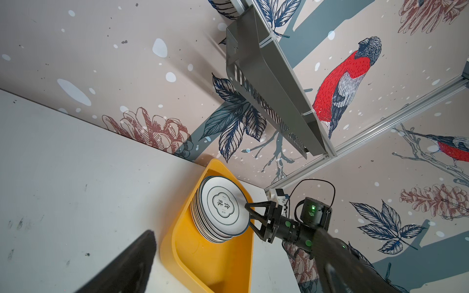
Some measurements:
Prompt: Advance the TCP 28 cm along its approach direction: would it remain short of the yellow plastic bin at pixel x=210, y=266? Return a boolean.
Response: False

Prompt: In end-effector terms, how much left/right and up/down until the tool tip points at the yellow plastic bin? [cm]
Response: 5.7 cm left, 37.9 cm down

